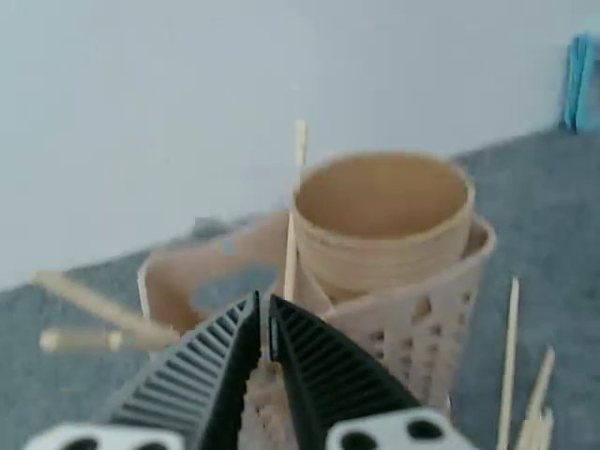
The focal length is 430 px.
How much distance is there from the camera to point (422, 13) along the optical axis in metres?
0.44

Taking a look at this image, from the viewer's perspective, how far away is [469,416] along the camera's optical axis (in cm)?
27.3

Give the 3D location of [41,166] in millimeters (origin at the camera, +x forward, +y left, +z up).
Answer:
(393, 228, 50)

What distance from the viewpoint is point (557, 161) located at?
1.429 feet

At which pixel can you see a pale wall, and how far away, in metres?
[188,95], 0.404 metres

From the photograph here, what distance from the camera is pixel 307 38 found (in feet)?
1.35

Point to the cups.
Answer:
[380, 202]

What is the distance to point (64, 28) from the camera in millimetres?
338

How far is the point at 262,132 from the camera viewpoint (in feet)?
1.49

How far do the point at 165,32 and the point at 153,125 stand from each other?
0.279ft

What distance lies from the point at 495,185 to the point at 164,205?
13.33 inches

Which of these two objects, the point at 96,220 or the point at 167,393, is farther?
the point at 96,220

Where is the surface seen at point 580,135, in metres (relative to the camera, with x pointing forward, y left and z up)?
(0.462, -0.314, 0.092)

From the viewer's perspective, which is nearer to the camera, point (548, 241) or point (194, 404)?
point (194, 404)

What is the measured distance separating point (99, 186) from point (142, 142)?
6.2 centimetres

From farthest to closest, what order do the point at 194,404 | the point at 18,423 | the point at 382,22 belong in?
the point at 382,22 > the point at 18,423 > the point at 194,404

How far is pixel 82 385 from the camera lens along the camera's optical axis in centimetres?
32.3

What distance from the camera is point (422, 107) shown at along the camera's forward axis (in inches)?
20.01

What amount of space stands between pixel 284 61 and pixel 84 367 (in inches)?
12.69
